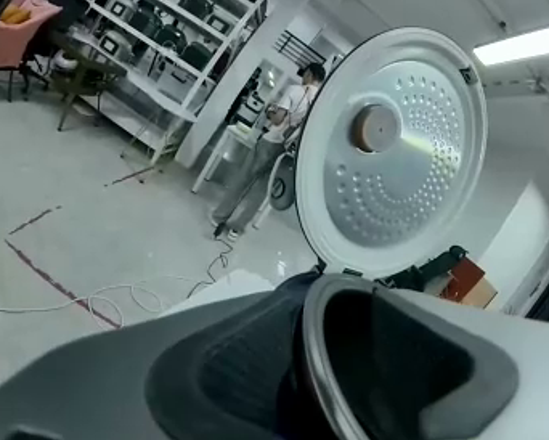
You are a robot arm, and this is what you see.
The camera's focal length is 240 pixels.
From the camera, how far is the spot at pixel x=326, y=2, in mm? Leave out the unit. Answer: 2058
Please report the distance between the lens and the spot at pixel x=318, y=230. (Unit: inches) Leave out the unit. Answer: 8.2
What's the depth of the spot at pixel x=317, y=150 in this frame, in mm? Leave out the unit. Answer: 176
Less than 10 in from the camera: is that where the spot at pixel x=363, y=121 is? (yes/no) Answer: yes
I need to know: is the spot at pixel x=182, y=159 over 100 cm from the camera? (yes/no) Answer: yes
